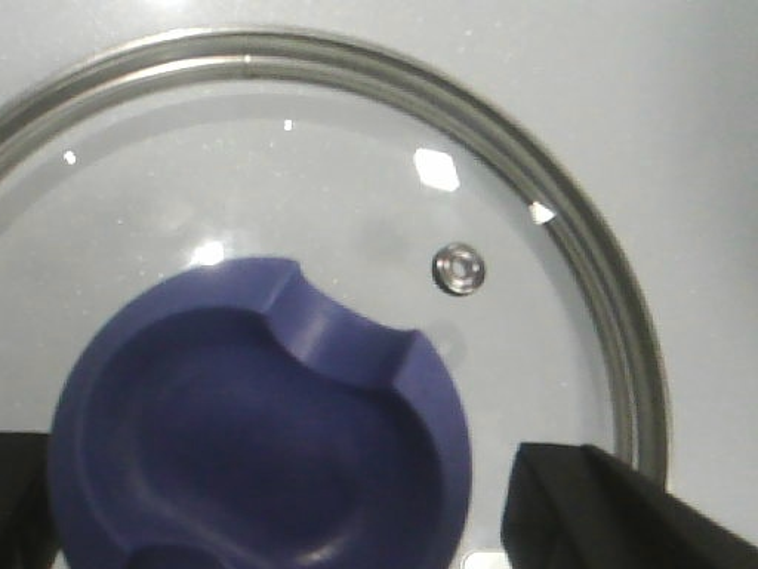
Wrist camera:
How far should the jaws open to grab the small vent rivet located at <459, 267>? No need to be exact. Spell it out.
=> one centimetre
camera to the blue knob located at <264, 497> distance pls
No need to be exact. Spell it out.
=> eleven centimetres
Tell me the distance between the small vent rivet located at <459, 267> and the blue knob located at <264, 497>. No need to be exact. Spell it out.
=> eight centimetres
